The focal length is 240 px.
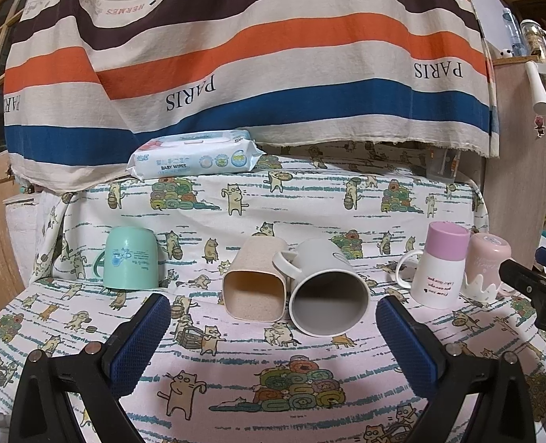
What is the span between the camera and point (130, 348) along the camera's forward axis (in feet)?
0.22

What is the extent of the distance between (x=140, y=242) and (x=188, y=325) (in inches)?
5.87

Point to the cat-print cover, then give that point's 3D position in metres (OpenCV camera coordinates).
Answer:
[273, 377], at (0.001, 0.138, 0.184)

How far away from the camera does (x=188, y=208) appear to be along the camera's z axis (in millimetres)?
364

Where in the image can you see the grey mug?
(327, 286)

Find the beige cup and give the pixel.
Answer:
[255, 278]

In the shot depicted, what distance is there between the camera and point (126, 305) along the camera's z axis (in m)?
0.27

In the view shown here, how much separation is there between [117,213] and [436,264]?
47.7 centimetres

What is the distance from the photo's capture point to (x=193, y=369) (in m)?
0.19

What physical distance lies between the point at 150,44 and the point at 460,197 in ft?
2.33

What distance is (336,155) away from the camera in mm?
538

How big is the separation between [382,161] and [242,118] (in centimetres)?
34.5

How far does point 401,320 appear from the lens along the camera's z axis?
0.271ft

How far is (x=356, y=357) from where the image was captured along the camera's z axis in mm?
203

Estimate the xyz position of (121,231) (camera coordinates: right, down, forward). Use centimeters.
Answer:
(-22.0, 1.4, 30.6)

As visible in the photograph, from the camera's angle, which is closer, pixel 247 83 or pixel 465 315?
pixel 465 315

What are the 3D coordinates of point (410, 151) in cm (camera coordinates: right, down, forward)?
(37.5, -19.2, 57.1)

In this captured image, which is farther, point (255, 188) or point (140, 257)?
point (255, 188)

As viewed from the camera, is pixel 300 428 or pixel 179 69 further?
pixel 179 69

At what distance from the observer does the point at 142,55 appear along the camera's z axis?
0.999 feet
